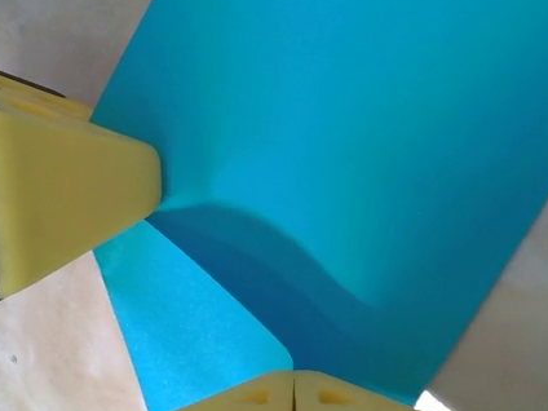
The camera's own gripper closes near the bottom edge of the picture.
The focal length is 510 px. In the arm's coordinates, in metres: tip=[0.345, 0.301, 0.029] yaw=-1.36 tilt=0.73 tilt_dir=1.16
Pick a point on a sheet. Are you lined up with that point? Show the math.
Sheet: pixel (397, 82)
Where the gripper would land if lowered vertically: (344, 366)
Gap right in the image ≈ 0.012 m
Gap up in the image ≈ 0.058 m
Image right, in the arm's axes = (cos(yaw), sin(yaw)) = (cos(-1.36), sin(-1.36)) = (0.209, -0.978)
Image up, in the arm's axes = (-sin(yaw), cos(yaw)) = (0.978, 0.209)
Move = gap right × image right + gap up × image up = 0.012 × (0.209, -0.978) + 0.058 × (0.978, 0.209) = (0.059, 0.000) m
New position = tip + move = (0.345, 0.301) + (0.059, 0.000) = (0.404, 0.301) m
Length of the move = √(0.059² + 0.000²) = 0.059 m
Lined up (within 0.02 m)? 0.059 ≥ 0.02, so no
